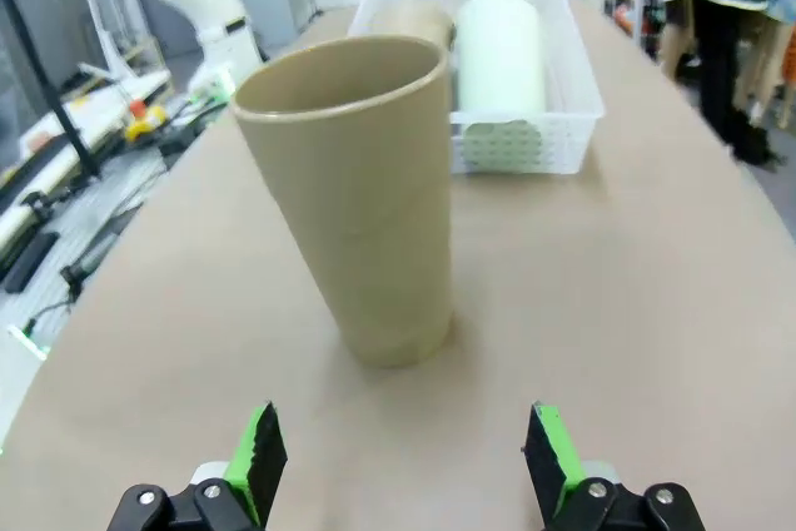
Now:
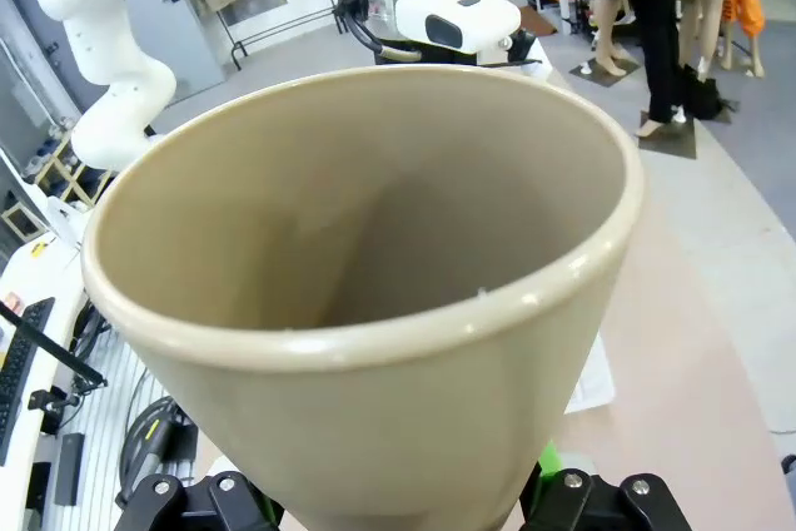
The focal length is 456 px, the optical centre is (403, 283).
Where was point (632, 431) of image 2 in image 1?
[630, 201]
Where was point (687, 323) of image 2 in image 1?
[697, 148]
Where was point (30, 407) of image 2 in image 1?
[21, 204]
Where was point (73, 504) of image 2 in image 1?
[20, 290]
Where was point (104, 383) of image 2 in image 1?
[99, 177]
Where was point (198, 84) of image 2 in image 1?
[271, 39]
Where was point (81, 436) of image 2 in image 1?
[57, 235]
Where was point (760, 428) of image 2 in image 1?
[782, 242]
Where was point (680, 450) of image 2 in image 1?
[687, 229]
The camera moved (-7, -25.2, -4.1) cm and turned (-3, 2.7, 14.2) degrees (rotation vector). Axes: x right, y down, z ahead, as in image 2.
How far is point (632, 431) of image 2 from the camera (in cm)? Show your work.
In image 1: (630, 201)
Lens distortion: too large to triangulate
Estimated depth ≈ 36.2 cm
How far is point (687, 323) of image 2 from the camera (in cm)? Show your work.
In image 1: (697, 148)
Lens distortion: too large to triangulate
Estimated depth ≈ 40.4 cm
